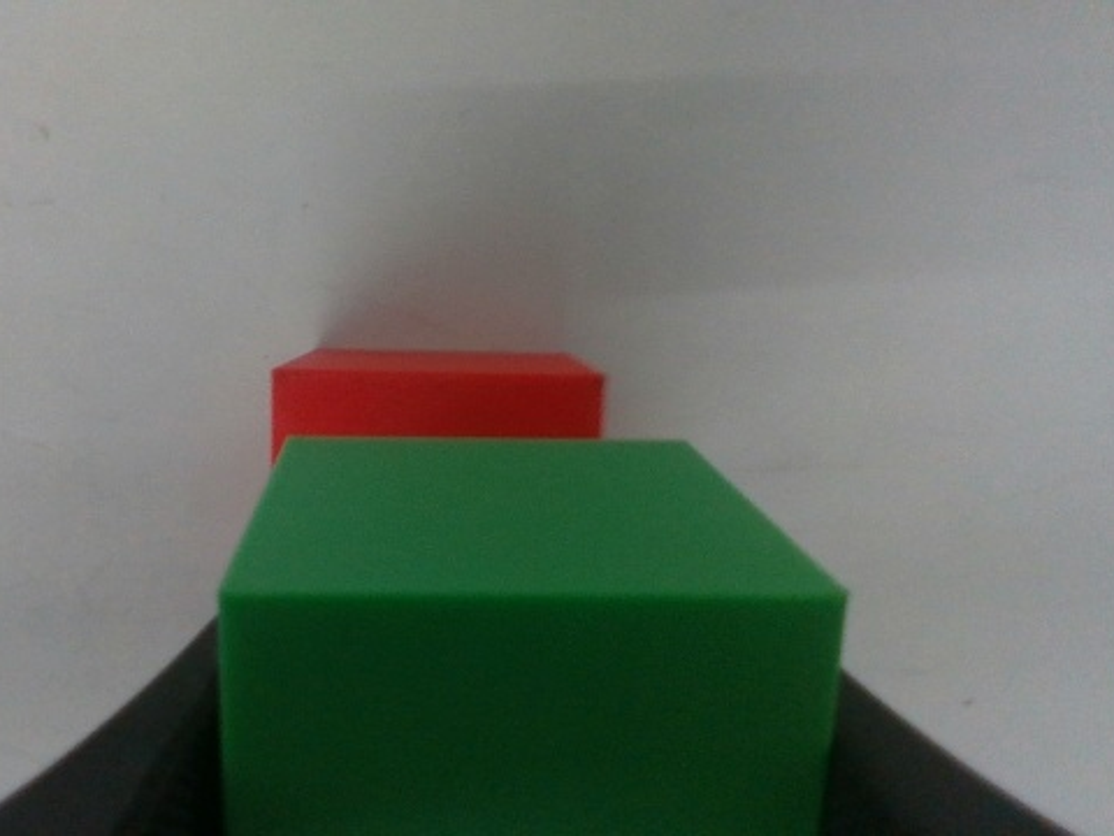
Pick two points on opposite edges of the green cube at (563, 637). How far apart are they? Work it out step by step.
Physical size ≈ 5.8 cm
Edges: (221, 637), (838, 637)
Size in pixels = 838 - 221 = 617 px
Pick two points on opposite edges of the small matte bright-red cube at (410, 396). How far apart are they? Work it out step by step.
Physical size ≈ 5.8 cm
Edges: (272, 404), (601, 385)
Size in pixels = √((601 - 272)² + (404 - 385)²) = 330 px
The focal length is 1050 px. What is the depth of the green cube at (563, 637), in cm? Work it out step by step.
Depth = focal length × physical size / size in pixels = 1050 × 5.8 / 617 = 9.9 cm
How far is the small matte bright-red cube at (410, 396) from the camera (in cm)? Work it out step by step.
Depth = focal length × physical size / size in pixels = 1050 × 5.8 / 330 = 18.5 cm
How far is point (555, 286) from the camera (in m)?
0.21
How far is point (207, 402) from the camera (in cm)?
21.1
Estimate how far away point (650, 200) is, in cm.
20.7
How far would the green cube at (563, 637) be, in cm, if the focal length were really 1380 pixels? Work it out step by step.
Depth = focal length × physical size / size in pixels = 1380 × 5.8 / 617 = 13.0 cm
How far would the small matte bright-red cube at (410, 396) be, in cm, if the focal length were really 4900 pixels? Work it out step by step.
Depth = focal length × physical size / size in pixels = 4900 × 5.8 / 330 = 86.1 cm
